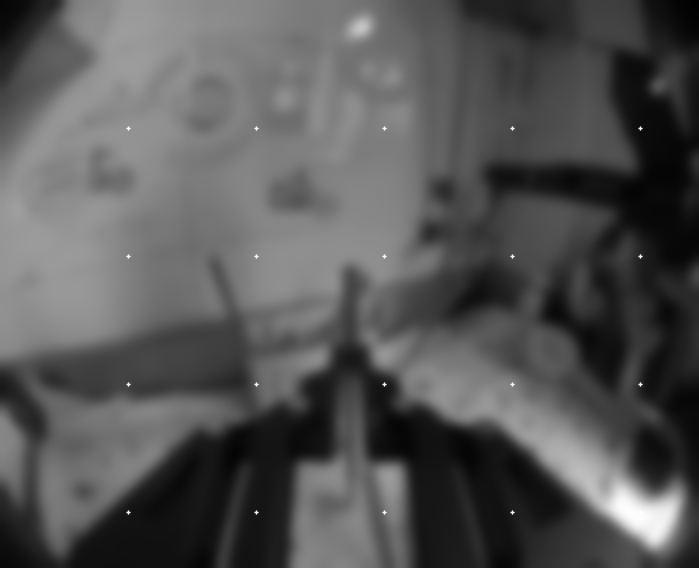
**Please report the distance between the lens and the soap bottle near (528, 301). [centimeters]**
49.6cm.

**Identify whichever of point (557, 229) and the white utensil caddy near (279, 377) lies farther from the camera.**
Point (557, 229).

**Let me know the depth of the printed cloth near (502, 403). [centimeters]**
36.8cm.

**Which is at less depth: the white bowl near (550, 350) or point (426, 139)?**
Point (426, 139).

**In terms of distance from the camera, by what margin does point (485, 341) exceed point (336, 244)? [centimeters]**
13.2cm.

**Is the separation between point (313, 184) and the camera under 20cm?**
Nope.

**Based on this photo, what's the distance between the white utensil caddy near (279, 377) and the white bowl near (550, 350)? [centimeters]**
53.0cm.

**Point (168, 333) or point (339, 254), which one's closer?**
Point (168, 333).

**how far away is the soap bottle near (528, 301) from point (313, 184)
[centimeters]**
49.5cm.

